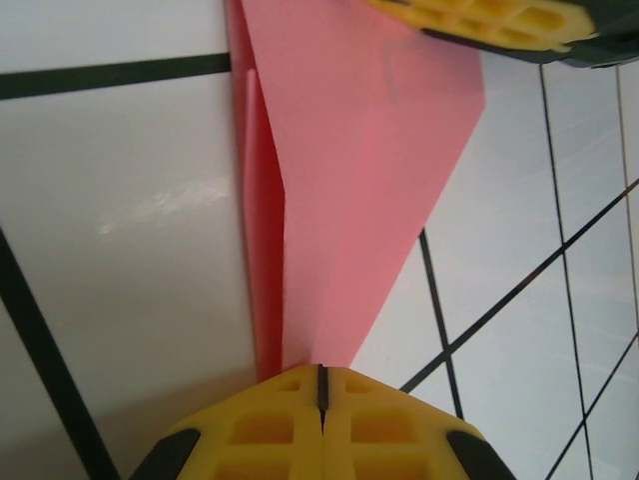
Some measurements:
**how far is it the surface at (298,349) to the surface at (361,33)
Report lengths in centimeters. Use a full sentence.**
The surface at (298,349) and the surface at (361,33) are 8.5 cm apart.

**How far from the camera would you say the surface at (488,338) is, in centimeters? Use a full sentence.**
The camera is separated from the surface at (488,338) by 15.1 cm.

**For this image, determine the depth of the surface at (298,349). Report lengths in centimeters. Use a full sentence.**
The surface at (298,349) sits 9.7 cm from the camera.

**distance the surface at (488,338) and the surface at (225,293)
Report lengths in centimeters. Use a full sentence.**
The direct distance between the surface at (488,338) and the surface at (225,293) works out to 11.1 cm.

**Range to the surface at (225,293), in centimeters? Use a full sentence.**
From the viewpoint of this photo, the surface at (225,293) is 8.5 cm away.

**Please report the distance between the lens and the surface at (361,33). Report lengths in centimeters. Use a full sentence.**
Looking through the camera, the surface at (361,33) is about 10.6 cm away.

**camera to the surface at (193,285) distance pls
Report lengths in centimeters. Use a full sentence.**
The surface at (193,285) is at a depth of 8.1 cm.

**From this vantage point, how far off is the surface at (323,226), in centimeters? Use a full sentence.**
From where the picture was taken, the surface at (323,226) is about 10.0 cm away.

